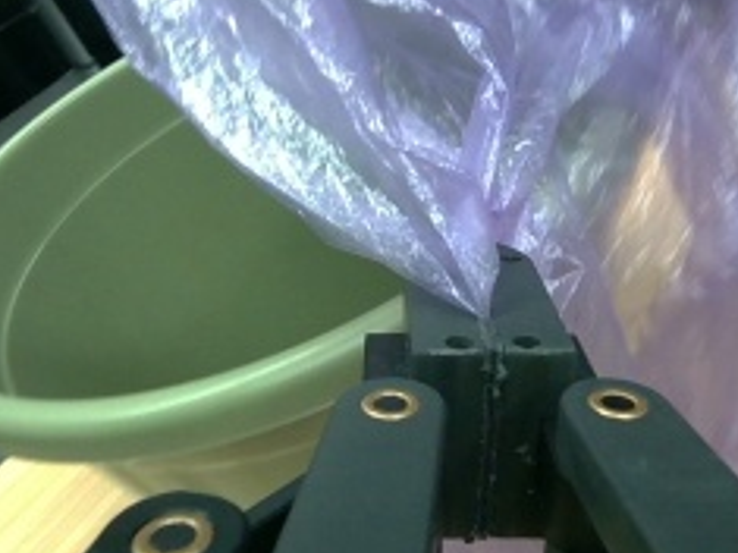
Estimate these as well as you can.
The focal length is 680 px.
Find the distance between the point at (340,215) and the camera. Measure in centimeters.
12.0 centimeters

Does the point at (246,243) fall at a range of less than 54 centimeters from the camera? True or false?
True

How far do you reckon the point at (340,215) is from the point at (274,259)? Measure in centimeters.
19.8 centimeters

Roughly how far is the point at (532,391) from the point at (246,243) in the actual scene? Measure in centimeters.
24.1 centimeters

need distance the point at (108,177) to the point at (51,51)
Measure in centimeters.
193.6 centimeters

